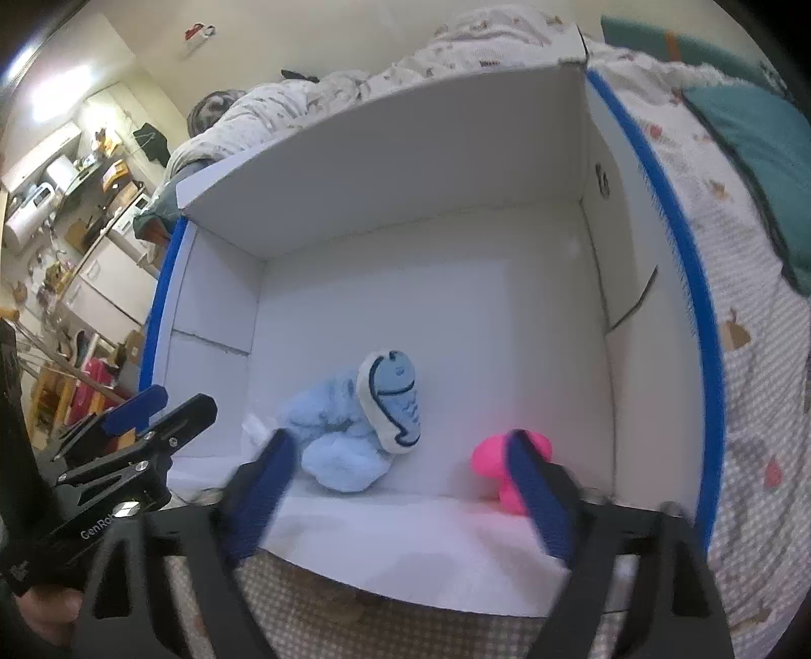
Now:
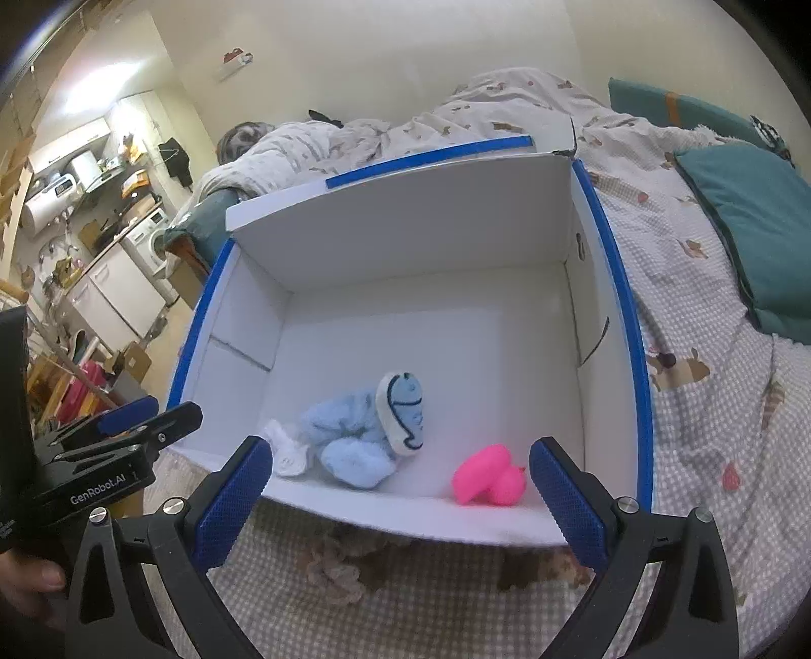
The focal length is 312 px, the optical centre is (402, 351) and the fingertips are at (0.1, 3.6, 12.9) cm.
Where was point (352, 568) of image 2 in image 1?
[347, 588]
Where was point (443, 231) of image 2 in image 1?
[429, 167]
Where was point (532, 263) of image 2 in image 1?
[544, 202]
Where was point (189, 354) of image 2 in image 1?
[151, 355]
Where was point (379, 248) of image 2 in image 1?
[354, 197]
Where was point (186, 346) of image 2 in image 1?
[146, 347]
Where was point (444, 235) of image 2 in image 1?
[430, 173]
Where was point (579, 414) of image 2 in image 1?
[607, 392]
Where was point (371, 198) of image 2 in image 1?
[342, 136]
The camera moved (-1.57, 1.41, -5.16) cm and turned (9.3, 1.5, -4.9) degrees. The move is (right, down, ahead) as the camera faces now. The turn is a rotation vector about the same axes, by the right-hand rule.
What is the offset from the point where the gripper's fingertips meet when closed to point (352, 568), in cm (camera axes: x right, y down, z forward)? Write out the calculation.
Match in image 1: (347, 588)
Lens distortion: too large to triangulate
Depth ≈ 17.1 cm
Right of the camera ≈ -3.4 cm
Down from the camera ≈ 14.6 cm
From the fingertips = (right, down, depth) - fingertips = (-3.4, 14.6, 17.1) - (0.1, 3.6, 12.9) = (-3.5, 11.0, 4.2) cm
Between the fingers? no
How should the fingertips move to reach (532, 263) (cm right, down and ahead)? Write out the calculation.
Match in image 1: (544, 202)
Lens distortion: too large to triangulate
Depth ≈ 27.6 cm
Right of the camera ≈ 12.6 cm
Down from the camera ≈ -8.5 cm
From the fingertips = (right, down, depth) - fingertips = (12.6, -8.5, 27.6) - (0.1, 3.6, 12.9) = (12.5, -12.1, 14.7) cm
Between the fingers? no
